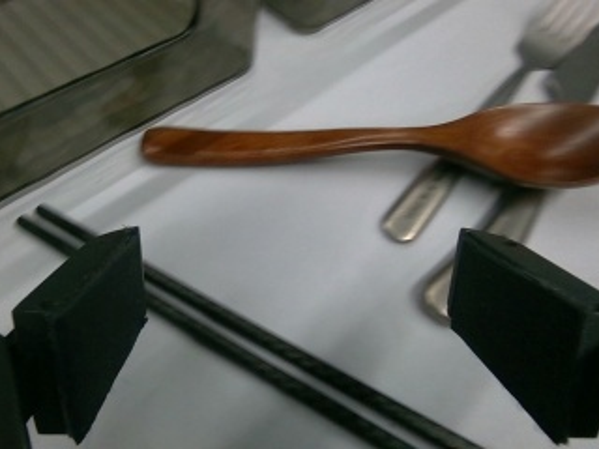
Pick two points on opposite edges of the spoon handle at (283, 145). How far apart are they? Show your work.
Real size ≈ 10.4 cm
Endpoints: (141, 145), (418, 145)
Size in pixels = 418 - 141 = 277 px
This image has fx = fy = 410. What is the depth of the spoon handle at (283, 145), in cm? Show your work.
Distance from the camera = focal length × real size / size in pixels = 410 × 10.4 / 277 = 15.4 cm
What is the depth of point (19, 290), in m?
0.128
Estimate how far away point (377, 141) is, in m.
0.152
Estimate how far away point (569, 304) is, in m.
0.062
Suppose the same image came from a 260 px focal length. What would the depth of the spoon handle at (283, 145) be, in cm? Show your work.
Distance from the camera = focal length × real size / size in pixels = 260 × 10.4 / 277 = 9.8 cm
